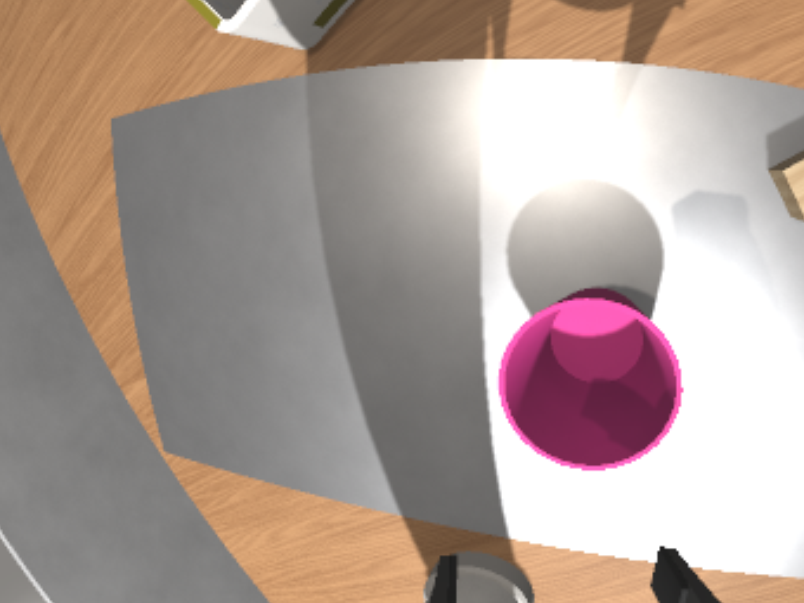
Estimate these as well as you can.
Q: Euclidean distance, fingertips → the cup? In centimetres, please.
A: Distance is 19.9 cm.
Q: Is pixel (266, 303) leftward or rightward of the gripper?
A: Hmm, left.
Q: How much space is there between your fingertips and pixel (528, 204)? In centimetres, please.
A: Distance is 21.8 cm.
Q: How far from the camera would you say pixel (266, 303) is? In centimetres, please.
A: The camera is 37.0 cm from pixel (266, 303).
